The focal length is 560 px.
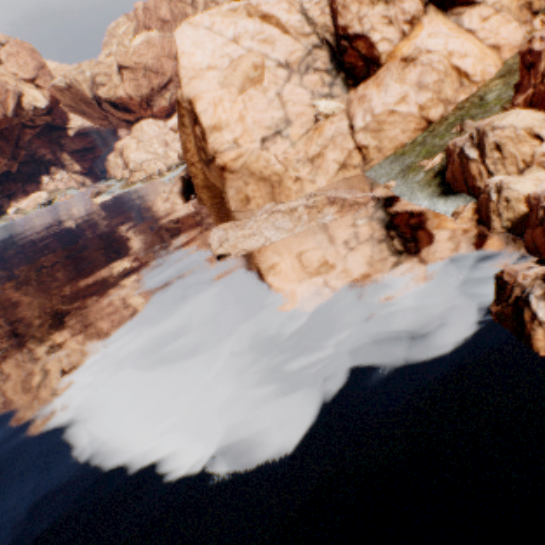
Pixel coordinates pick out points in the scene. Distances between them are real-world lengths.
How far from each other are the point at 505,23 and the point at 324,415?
5053cm

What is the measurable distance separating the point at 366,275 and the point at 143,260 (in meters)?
26.6

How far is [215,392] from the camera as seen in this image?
76.5 feet

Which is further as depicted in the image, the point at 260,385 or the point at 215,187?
the point at 215,187

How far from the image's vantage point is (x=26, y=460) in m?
23.9

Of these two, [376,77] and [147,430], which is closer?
[147,430]

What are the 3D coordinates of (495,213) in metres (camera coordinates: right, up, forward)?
(11.51, 3.07, 27.62)

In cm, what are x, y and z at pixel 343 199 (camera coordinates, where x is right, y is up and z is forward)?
(540, 547, 4075)

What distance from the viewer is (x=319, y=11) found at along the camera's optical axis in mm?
60437

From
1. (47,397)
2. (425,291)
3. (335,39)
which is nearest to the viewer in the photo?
(425,291)

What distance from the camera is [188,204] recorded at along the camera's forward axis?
6952cm

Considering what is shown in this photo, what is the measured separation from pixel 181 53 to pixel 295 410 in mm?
48488

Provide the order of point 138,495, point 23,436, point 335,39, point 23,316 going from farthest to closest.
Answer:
point 335,39, point 23,316, point 23,436, point 138,495

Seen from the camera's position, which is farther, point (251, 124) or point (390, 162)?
point (251, 124)

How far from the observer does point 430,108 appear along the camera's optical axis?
49189mm

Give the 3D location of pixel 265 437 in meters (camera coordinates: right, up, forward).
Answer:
(-0.16, -5.52, 19.09)

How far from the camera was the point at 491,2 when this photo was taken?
54135 millimetres

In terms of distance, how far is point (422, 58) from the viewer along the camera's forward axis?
51843 mm

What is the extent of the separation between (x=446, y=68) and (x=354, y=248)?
27.8 metres

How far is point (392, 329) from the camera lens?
22.5m

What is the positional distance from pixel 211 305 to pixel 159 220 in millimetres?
35542

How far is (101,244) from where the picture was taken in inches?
2530

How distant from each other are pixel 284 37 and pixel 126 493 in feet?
176
